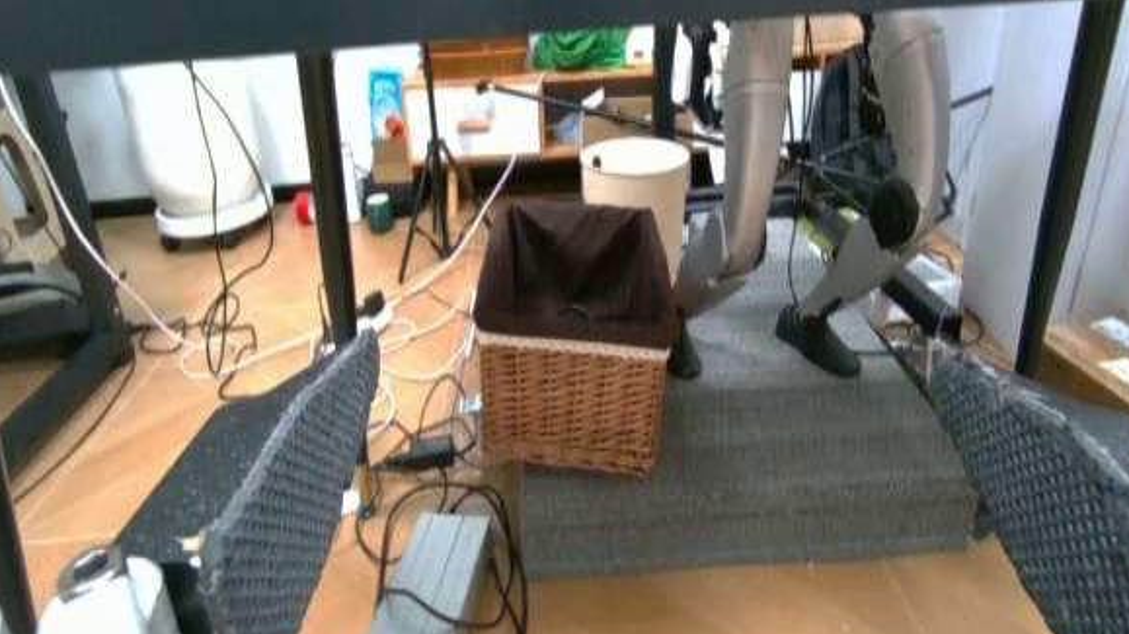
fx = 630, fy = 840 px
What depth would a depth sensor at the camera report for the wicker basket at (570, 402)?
Looks like 40.0 in.

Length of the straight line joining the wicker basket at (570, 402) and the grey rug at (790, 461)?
About 15.4 in.

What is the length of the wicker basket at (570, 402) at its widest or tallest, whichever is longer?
Estimated 11.3 in.

